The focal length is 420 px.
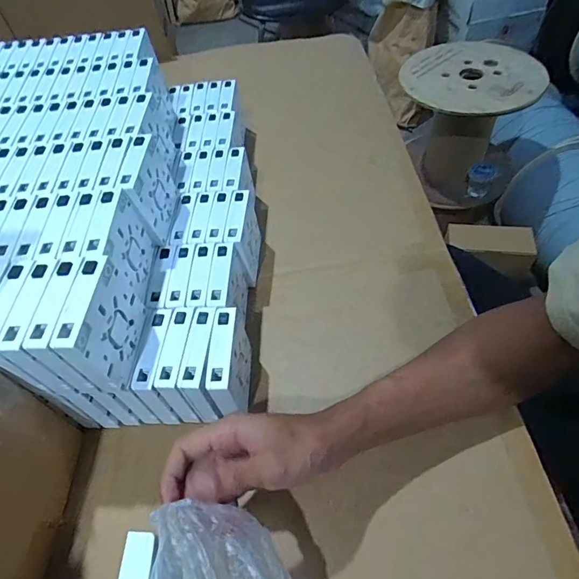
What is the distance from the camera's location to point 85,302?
0.328 meters

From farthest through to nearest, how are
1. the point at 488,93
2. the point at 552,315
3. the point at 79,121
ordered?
the point at 488,93
the point at 79,121
the point at 552,315

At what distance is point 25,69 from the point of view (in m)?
0.571

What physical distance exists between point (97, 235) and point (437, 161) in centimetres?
108.2

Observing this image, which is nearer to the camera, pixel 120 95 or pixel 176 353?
pixel 176 353

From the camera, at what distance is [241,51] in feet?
2.986

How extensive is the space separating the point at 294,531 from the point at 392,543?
0.083m

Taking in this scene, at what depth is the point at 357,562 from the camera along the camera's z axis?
1.156 ft

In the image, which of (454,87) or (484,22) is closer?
(454,87)

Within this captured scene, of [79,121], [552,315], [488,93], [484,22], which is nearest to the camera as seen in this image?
[552,315]

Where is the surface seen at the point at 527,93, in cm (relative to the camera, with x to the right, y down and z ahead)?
(54.6, -45.0, 97.5)

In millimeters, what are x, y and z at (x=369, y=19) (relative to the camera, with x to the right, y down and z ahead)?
(461, -1558, 2450)

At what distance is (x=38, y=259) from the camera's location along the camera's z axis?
359 mm

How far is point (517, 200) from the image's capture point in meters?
1.385

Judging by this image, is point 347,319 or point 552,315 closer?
point 552,315

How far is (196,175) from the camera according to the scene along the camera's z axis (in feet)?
1.777

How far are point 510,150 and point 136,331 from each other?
1340 millimetres

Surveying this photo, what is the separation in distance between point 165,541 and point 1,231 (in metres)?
0.301

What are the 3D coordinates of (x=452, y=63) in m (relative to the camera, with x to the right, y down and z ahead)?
(0.414, -0.573, 1.075)

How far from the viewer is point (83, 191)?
40.9cm

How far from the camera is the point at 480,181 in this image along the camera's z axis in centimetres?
114.3

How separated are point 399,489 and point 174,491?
199 mm

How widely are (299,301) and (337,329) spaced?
0.195ft
